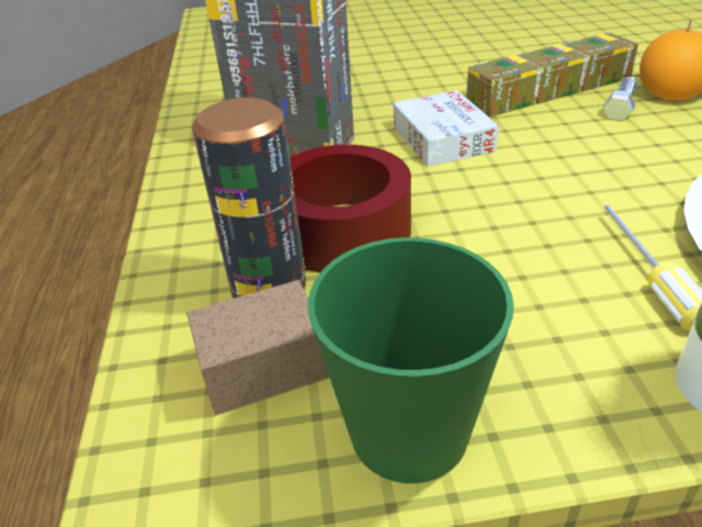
Comparing the spot at <363, 138> with the box at pixel <256, 346>, the nearer to the camera is the box at pixel <256, 346>.
Measured from the camera, the closer of the spot at <75, 411> and the spot at <333, 194> is the spot at <333, 194>.
From the camera's viewpoint, the closer of the spot at <259, 81> and the spot at <680, 381> is the spot at <680, 381>.
The spot at <383, 377> has a depth from the camera of 24.7 cm.
The distance separating the spot at <680, 381> and the box at pixel <256, 346> is roughly 23.9 cm.
distance from the spot at <333, 194> to the spot at <383, 377> is roughly 28.6 cm
The distance from the camera to the spot at <471, 7> is 92.0 cm.
